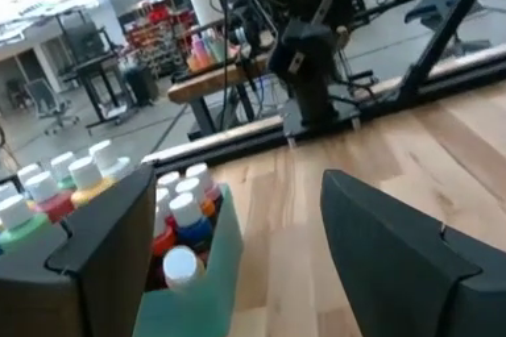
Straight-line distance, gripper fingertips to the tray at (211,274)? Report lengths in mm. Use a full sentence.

The gap between the jaw tips and the tray at (211,274) is about 267mm.

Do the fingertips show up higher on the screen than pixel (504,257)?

Yes.

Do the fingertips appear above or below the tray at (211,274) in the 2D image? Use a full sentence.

In the 2D image, the fingertips are above the tray at (211,274).

